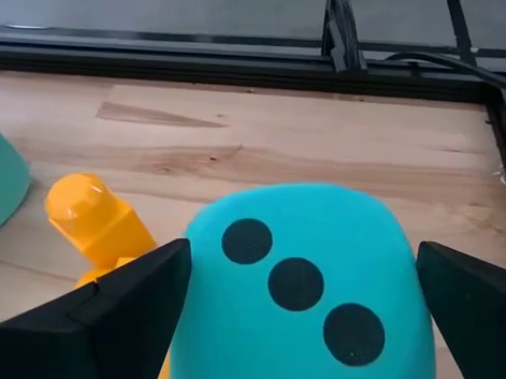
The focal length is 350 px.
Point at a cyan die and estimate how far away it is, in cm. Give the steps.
Location: (299, 290)
Opposite edges: (190, 285), (418, 285)
Size in the image = 418 - 190 = 228 px
True size ≈ 6.8 cm
Distance from the camera = focal length × true size / size in the image = 350 × 6.8 / 228 = 10.4 cm
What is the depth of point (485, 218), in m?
0.210
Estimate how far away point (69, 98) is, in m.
0.285
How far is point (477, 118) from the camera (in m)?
0.259
